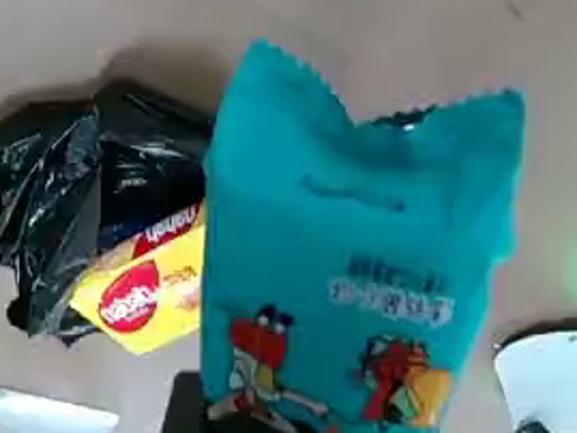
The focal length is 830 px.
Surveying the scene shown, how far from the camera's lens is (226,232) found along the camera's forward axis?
139 millimetres

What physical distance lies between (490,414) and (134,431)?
0.50 m

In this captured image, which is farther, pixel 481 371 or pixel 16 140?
pixel 481 371

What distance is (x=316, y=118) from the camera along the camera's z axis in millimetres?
140

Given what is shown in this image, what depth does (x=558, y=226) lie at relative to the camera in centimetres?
74.7

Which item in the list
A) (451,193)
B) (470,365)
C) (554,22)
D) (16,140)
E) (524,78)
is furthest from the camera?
(470,365)

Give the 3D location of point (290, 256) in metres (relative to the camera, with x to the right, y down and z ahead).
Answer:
(0.000, 0.006, 0.136)

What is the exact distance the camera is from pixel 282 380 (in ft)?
0.47

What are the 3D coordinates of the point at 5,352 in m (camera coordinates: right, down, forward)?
(-0.351, 0.167, 1.046)

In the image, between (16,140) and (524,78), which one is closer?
(524,78)

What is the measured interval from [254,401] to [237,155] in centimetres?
4.2

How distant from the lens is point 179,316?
29.13 inches

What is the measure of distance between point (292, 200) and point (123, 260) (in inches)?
22.85

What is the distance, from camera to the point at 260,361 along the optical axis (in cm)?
14.2

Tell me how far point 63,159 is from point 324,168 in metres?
0.55

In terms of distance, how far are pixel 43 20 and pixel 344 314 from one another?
51.5 cm

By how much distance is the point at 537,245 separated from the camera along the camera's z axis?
77.4 cm

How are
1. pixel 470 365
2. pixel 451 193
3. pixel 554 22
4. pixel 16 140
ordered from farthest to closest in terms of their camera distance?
pixel 470 365 > pixel 16 140 > pixel 554 22 > pixel 451 193

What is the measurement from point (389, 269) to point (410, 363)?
0.052 ft

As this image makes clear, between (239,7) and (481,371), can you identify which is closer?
(239,7)

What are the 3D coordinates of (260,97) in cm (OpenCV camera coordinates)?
(-0.5, -2.0, 13.9)

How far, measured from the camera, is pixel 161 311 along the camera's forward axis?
0.74m

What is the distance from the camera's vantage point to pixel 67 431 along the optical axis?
1.23m
